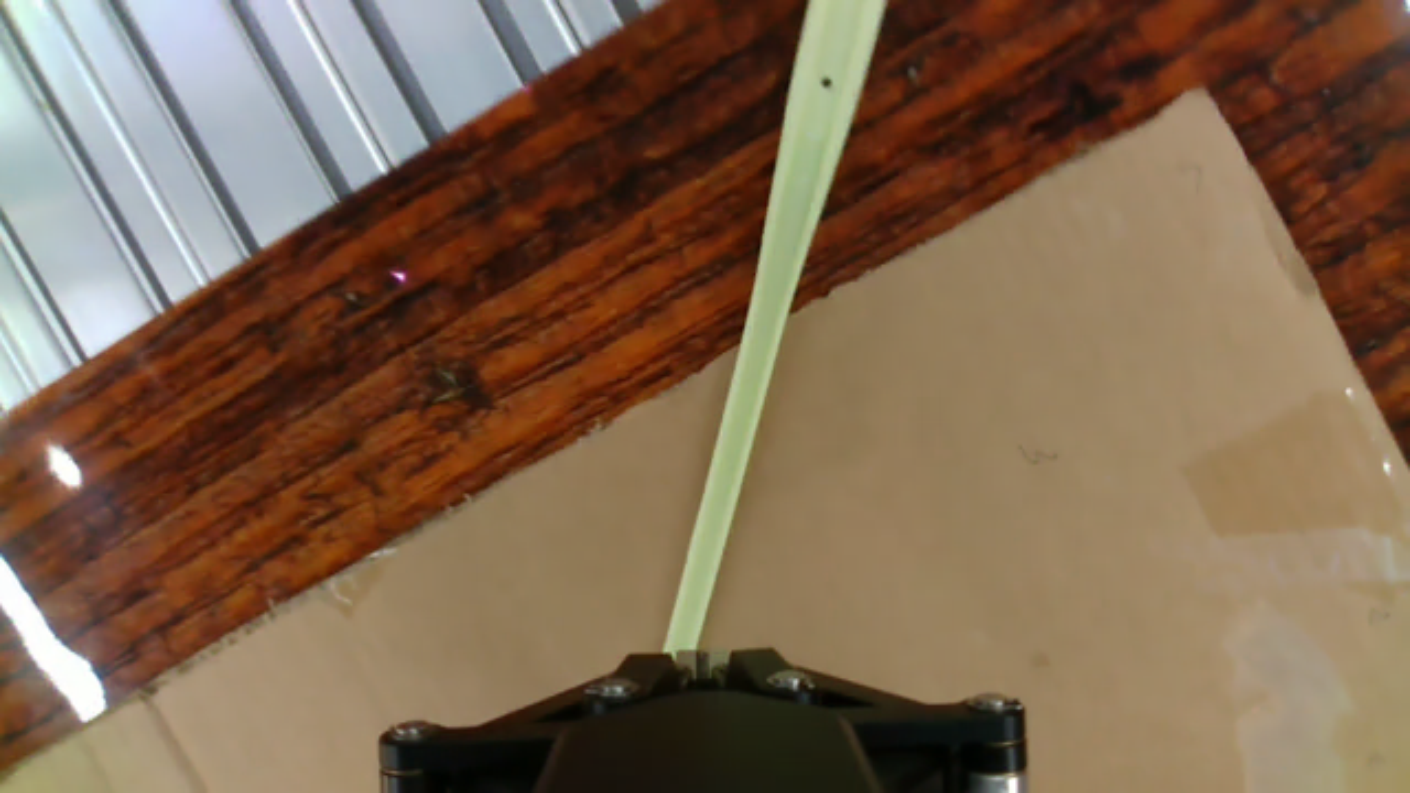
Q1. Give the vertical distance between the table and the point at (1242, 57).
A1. ~0.000 m

